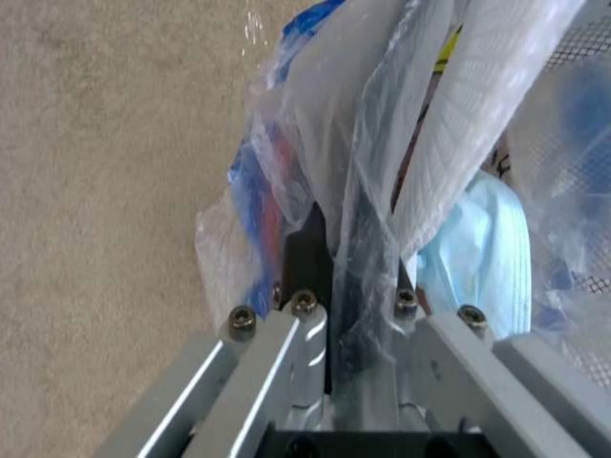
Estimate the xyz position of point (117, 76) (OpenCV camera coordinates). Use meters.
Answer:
(-0.224, -0.138, 0.370)

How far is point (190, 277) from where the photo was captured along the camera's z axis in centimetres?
40.2

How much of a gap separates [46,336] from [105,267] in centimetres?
8.2

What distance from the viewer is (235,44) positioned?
0.409m

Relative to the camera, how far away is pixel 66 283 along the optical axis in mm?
359

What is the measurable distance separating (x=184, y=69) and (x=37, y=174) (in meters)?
0.189

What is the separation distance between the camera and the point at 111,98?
0.368 m

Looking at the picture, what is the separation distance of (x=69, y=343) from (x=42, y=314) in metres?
0.037

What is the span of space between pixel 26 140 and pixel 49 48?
0.270 ft

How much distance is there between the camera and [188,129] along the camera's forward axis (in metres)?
0.394

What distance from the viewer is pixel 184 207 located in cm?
40.1

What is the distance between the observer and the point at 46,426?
13.77 inches

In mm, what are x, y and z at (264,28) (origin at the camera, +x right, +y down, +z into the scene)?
(-54, -204, 420)

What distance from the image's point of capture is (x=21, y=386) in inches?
13.51

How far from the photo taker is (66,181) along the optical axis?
14.13 inches

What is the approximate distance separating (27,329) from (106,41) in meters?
0.264

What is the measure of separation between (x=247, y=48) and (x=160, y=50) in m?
0.107

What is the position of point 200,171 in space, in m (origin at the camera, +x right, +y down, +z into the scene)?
(-0.134, -0.056, 0.402)
